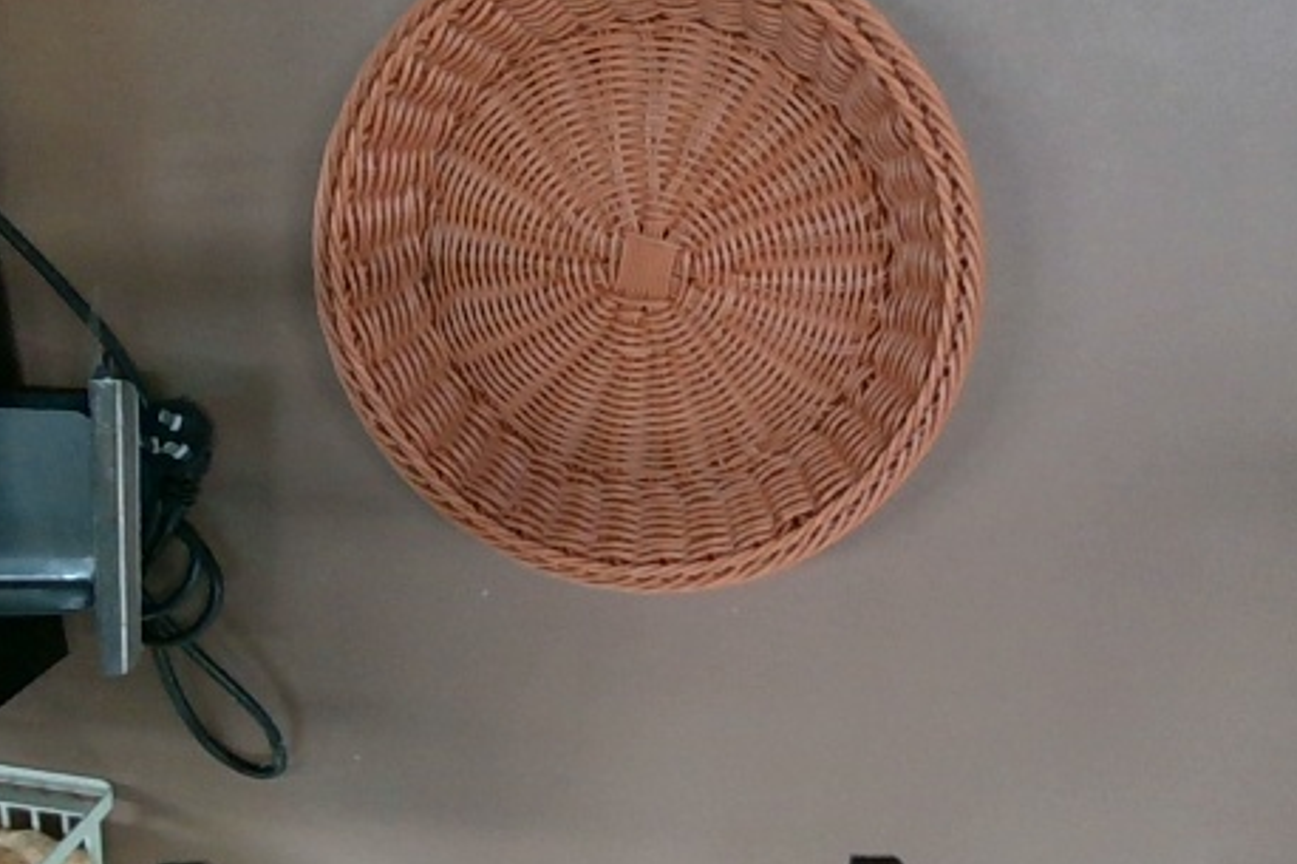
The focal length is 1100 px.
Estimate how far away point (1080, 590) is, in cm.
55.5
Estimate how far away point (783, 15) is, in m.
0.444
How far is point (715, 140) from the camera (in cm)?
49.1
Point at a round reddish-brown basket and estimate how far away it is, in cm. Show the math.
Position in the image: (652, 222)
Edge pixels: (315, 253), (981, 253)
Size in pixels = 981 - 315 = 666 px
True size ~ 28.8 cm
Depth = focal length * true size / size in pixels = 1100 * 28.8 / 666 = 47.6 cm
